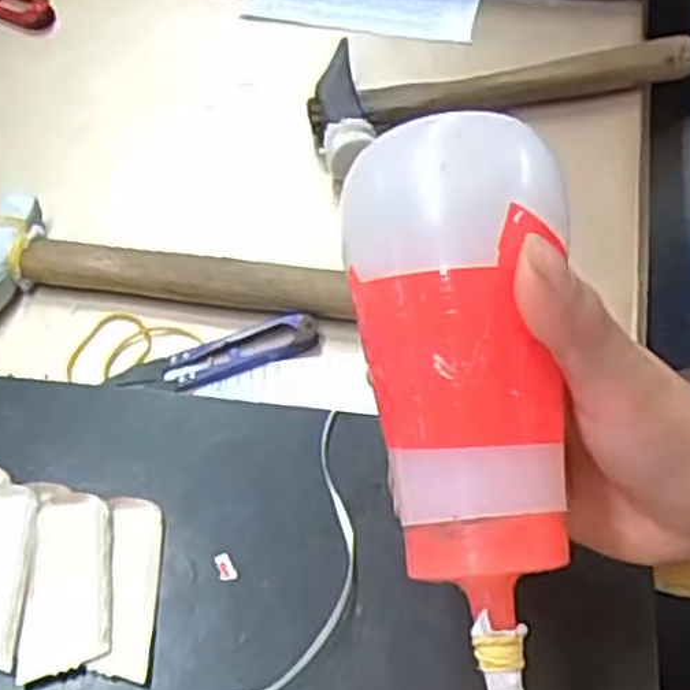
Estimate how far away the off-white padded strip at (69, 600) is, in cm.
34.9
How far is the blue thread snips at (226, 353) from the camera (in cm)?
43.0
